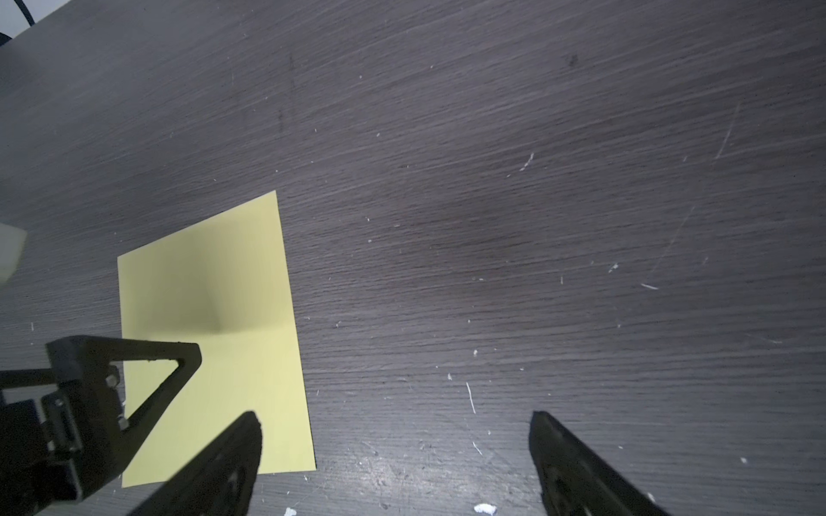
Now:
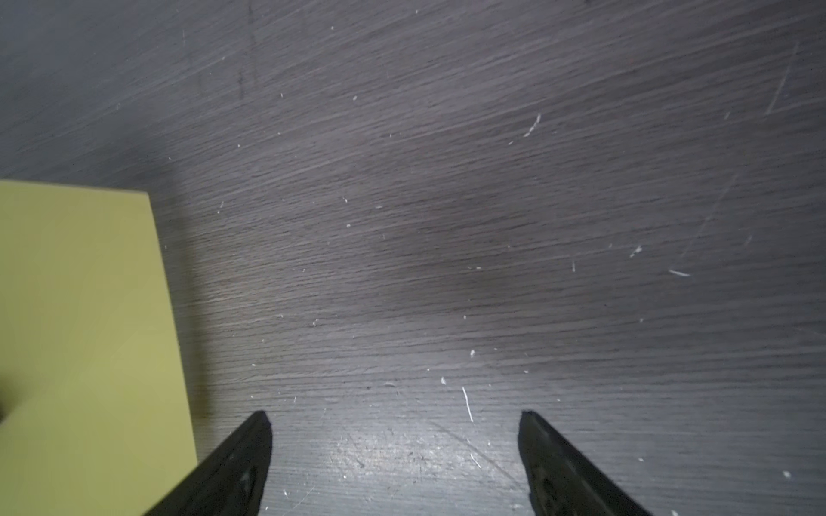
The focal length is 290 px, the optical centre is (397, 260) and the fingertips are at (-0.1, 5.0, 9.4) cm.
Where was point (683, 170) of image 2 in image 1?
[651, 201]
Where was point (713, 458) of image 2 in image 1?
[681, 446]
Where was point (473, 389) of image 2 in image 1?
[475, 384]
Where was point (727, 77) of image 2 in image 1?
[684, 128]
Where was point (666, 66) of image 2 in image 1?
[635, 117]
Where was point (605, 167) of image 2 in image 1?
[587, 197]
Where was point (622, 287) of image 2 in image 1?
[602, 298]
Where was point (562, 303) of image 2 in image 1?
[552, 310]
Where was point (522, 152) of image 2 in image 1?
[518, 183]
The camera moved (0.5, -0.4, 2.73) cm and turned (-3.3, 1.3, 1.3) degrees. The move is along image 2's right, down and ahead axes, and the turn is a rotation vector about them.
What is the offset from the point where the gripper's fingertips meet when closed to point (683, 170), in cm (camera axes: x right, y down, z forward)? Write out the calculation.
Same point in image 1: (651, 201)
Lens distortion: small
Corrected for the turn = (651, 201) rotated by (3.3, -1.3, -1.3) degrees = (641, 179)
Parallax in x = 641 - 683 = -42 px
Pixels from centre = 641 - 397 = 244 px
Depth = (focal length * move right - pixels from centre * move ahead) / parallax = (290 * 0.5 - 244 * 2.73) / (-42) = (145 - 666.12) / (-42) = -521.12 / (-42) = 12.4 cm
Right of the camera: about 12.3 cm
Down from the camera: about -3.6 cm
Offset = (right, down, depth) - fingertips = (12.3, -3.6, 12.4) - (-0.1, 5.0, 9.4) = (12.4, -8.6, 3.0) cm
Between the fingers? no
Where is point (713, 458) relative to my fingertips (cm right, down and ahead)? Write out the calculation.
Same point in image 1: (681, 446)
Lens distortion: small
Corrected for the turn = (681, 446) rotated by (3.3, -1.3, -1.3) degrees = (663, 414)
Parallax in x = 663 - 713 = -50 px
Pixels from centre = 663 - 397 = 266 px
Depth = (focal length * move right - pixels from centre * move ahead) / parallax = (290 * 0.5 - 266 * 2.73) / (-50) = (145 - 726.18) / (-50) = -581.18 / (-50) = 11.6 cm
Right of the camera: about 12.7 cm
Down from the camera: about 7.4 cm
Offset = (right, down, depth) - fingertips = (12.7, 7.4, 11.6) - (-0.1, 5.0, 9.4) = (12.8, 2.4, 2.2) cm
Between the fingers? no
